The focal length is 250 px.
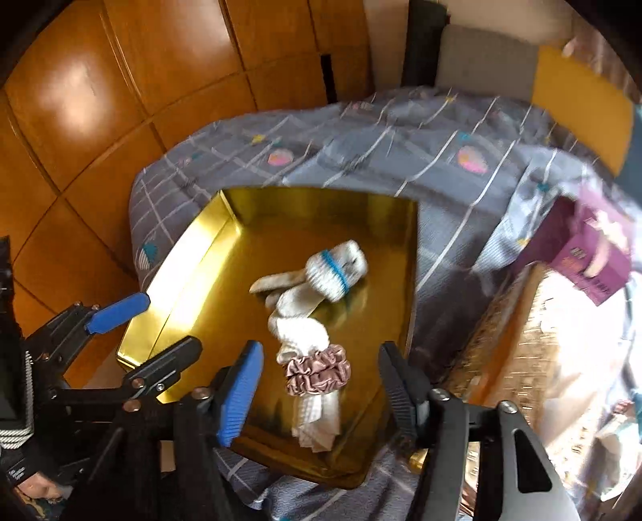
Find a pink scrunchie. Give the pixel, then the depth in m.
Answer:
[317, 371], 0.169 m

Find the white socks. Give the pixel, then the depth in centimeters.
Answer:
(321, 277), 22.1 centimeters

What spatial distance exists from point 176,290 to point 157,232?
0.184m

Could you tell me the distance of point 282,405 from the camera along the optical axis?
0.656 feet

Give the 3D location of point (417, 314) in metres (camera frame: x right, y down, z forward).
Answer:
(0.096, 0.034, 0.226)

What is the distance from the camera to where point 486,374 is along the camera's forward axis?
106mm

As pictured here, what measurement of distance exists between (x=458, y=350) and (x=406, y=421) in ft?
0.541

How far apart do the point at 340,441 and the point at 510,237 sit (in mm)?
310

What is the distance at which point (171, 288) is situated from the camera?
0.906 feet

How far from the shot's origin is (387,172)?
0.359 metres

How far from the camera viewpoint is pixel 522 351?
0.316ft

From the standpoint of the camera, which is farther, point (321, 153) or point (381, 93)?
point (381, 93)

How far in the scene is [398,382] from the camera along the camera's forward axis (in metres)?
0.086

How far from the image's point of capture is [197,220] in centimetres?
30.0

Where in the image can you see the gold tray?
[407,281]

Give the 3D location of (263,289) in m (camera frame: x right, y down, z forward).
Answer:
(-0.059, 0.010, 0.258)

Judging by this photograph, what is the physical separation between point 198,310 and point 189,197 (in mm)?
282

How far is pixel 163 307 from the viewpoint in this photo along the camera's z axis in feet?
0.874

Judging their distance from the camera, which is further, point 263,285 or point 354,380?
point 263,285

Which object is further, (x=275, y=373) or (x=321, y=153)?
(x=321, y=153)
